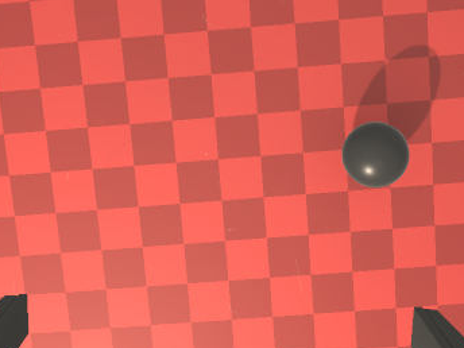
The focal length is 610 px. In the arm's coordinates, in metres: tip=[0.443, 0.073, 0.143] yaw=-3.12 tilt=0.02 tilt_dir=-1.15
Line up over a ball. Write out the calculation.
Ball: pixel (375, 154)
Where the gripper would land: (226, 162)
Gap right in the picture: about 0.085 m
Gap up in the picture: about 0.014 m
Picture right, in the arm's axes = (cos(yaw), sin(yaw)) = (cos(-3.12), sin(-3.12)) = (-1.000, -0.022)
Picture up, in the arm's axes = (-sin(yaw), cos(yaw)) = (0.022, -1.000)
Move = gap right * picture right + gap up * picture up = 0.085 * (-1.000, -0.022) + 0.014 * (0.022, -1.000) = (-0.085, -0.016) m
Target = tip + move = (0.443, 0.073) + (-0.085, -0.016) = (0.358, 0.057) m
Distance to move = sqrt((-0.085)^2 + (-0.016)^2) = 0.086 m
Lined up before moving (within 0.02 m)? 0.086 >= 0.02, so no
